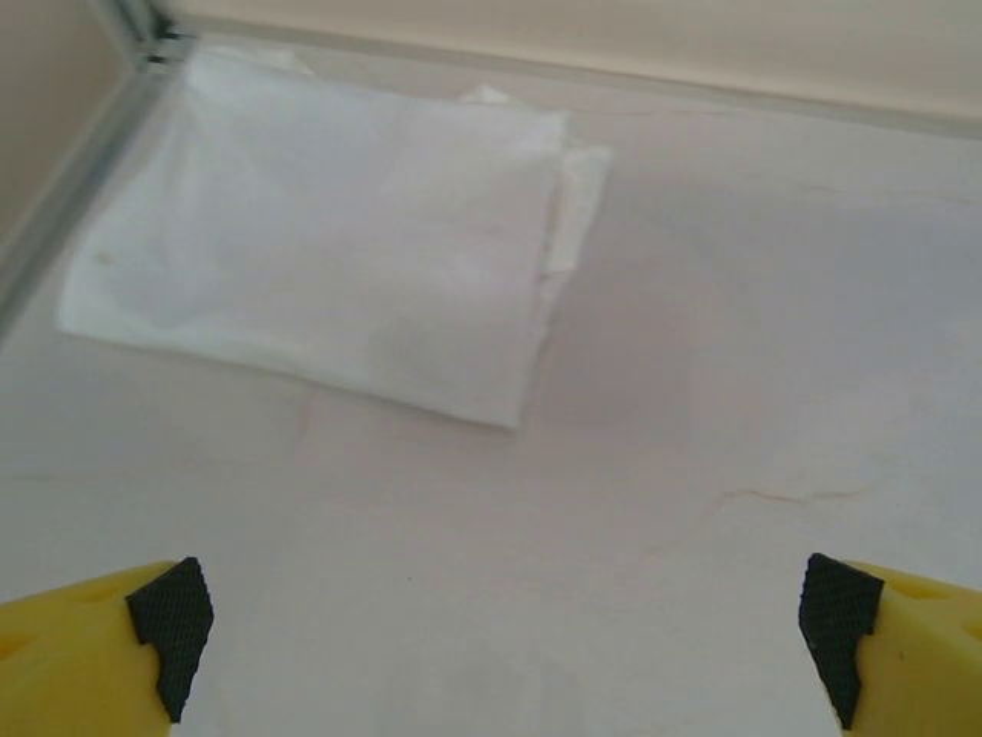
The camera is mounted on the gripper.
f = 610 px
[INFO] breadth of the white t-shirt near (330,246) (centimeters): 30
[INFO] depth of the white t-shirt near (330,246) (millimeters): 372
